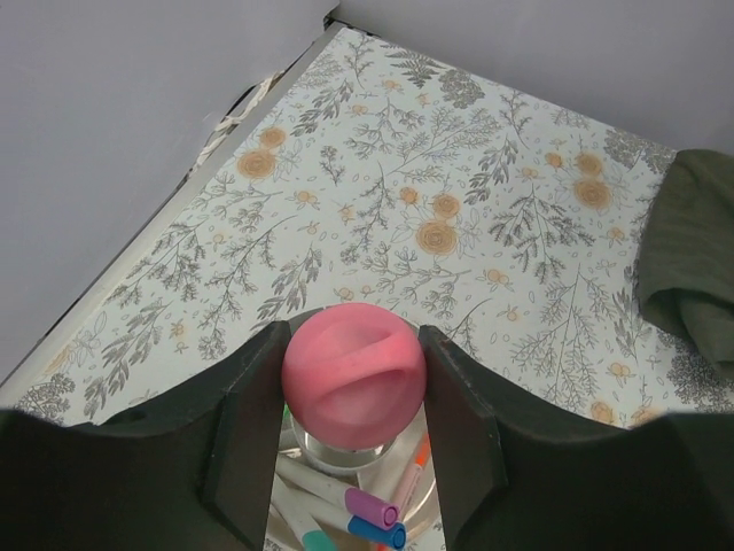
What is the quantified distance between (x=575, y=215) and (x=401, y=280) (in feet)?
0.653

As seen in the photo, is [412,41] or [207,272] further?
[412,41]

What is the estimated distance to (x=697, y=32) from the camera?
1.459 feet

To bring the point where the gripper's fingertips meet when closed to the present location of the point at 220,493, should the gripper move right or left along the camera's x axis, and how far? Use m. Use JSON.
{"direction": "left", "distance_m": 0.022}

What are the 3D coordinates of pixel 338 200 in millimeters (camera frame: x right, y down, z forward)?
(-19, -80, 456)

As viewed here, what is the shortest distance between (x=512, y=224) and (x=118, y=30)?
382 millimetres

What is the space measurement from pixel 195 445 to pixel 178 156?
1.510 feet

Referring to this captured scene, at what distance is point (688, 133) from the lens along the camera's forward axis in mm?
517

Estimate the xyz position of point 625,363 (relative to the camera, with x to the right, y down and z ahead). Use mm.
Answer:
(233, 73, 388)

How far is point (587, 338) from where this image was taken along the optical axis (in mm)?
398

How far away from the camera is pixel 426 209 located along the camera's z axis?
17.93 inches

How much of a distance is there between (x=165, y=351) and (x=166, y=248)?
0.103m

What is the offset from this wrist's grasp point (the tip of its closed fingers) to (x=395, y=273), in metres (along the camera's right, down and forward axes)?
(0.036, -0.023, 0.271)

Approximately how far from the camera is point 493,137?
50.6 cm

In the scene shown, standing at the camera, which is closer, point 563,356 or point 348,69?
point 563,356

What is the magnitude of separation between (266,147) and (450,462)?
1.456 feet

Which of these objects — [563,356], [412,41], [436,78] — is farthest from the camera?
[412,41]

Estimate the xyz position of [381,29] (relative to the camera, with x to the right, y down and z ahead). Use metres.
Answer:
(0.032, -0.342, 0.611)

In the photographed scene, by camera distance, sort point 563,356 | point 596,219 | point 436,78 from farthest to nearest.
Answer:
point 436,78 → point 596,219 → point 563,356

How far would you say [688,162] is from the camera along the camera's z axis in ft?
1.540

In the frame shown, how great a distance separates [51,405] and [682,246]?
56.1 centimetres

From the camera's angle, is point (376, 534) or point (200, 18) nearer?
point (376, 534)

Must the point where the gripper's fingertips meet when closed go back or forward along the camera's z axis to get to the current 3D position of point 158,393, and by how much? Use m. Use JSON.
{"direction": "forward", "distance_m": 0.211}

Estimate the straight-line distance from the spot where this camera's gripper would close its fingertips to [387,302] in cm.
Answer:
25.8

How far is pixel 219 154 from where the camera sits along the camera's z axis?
19.17 inches

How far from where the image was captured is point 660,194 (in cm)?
46.3

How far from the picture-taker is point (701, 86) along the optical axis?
0.477m
